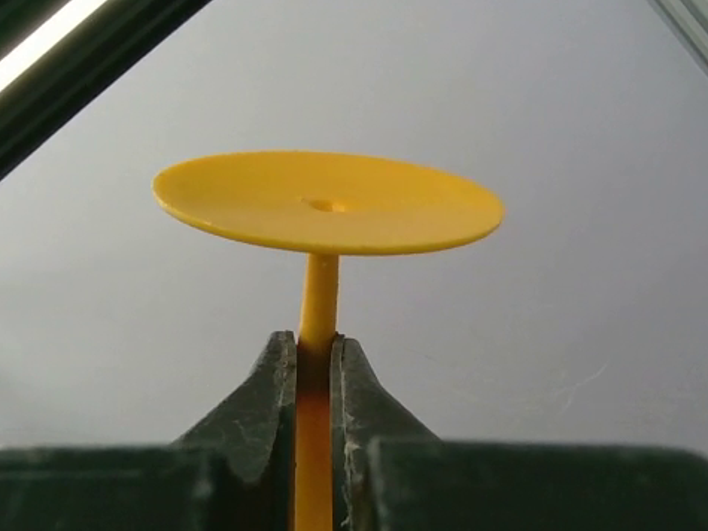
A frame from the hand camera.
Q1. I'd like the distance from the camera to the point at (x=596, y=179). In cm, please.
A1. 67.5

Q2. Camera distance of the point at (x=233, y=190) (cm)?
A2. 12.6

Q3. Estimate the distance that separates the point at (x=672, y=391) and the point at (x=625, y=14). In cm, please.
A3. 42.5

